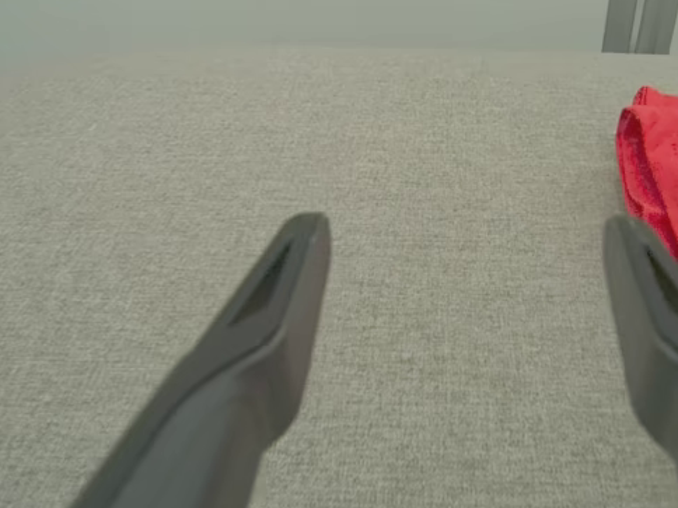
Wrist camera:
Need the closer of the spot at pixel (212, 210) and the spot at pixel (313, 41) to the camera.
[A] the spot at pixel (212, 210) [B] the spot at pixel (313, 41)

[A] the spot at pixel (212, 210)

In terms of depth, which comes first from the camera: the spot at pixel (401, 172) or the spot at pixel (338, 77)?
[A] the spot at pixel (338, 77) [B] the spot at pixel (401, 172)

[B] the spot at pixel (401, 172)

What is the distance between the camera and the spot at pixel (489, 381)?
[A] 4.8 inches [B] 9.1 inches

[B] 9.1 inches

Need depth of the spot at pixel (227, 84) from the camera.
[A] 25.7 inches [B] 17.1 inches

[B] 17.1 inches

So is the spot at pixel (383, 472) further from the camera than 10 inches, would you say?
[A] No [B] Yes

[A] No

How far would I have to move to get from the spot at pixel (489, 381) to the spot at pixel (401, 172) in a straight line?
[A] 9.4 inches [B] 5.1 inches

[B] 5.1 inches

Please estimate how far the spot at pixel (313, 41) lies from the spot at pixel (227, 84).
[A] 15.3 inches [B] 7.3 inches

[A] 15.3 inches

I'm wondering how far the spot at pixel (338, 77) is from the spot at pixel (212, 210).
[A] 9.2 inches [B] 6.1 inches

[B] 6.1 inches

